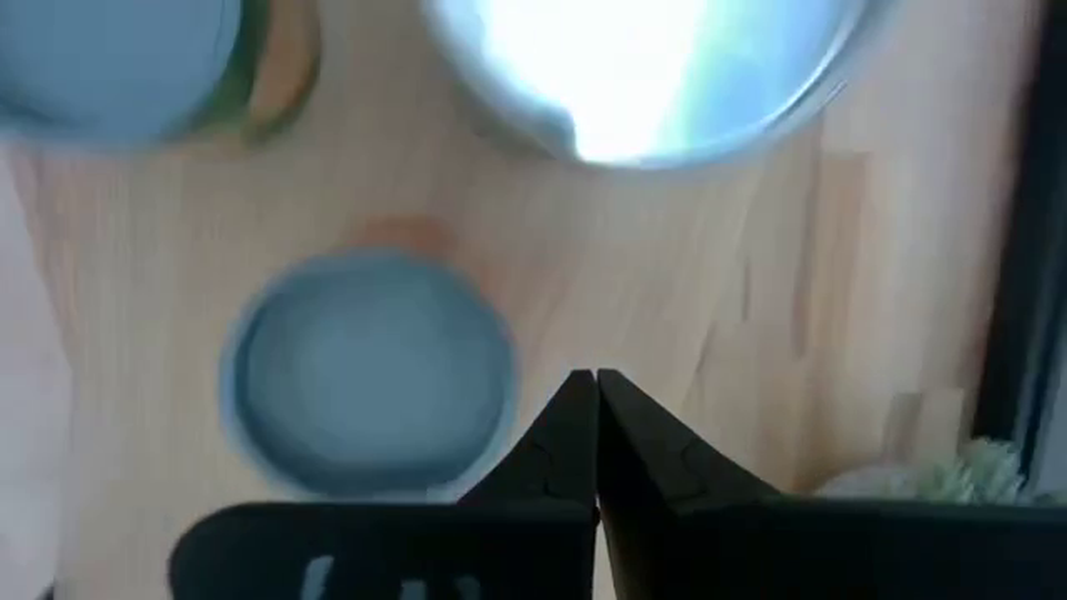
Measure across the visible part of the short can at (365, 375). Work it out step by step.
Actual size ≈ 8.3 cm
Opposite edges: (298, 263), (433, 489)
Size in pixels = √((433 - 298)² + (489 - 263)²) = 263 px
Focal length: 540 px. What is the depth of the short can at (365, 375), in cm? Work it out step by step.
Depth = focal length × actual size / size in pixels = 540 × 8.3 / 263 = 17.0 cm
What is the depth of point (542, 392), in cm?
18.5
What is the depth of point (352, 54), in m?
0.151
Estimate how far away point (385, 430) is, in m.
0.174
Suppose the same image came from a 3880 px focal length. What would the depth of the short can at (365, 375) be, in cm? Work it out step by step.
Depth = focal length × actual size / size in pixels = 3880 × 8.3 / 263 = 122.4 cm
